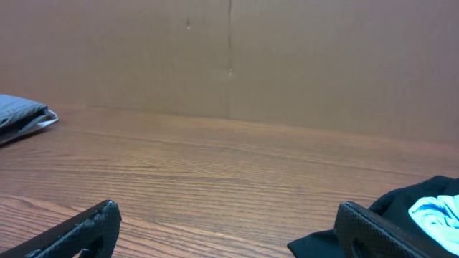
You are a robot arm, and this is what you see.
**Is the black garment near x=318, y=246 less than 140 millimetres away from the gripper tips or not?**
no

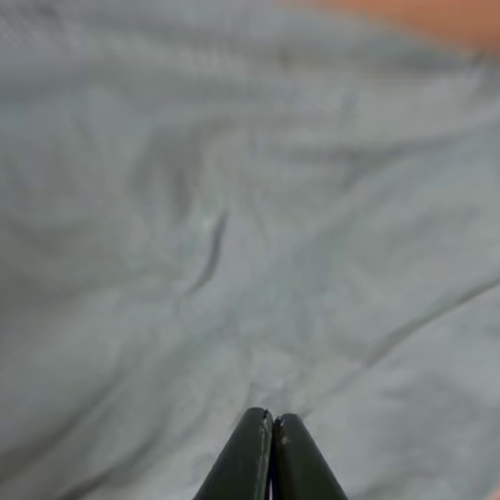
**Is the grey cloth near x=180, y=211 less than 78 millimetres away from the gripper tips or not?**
no

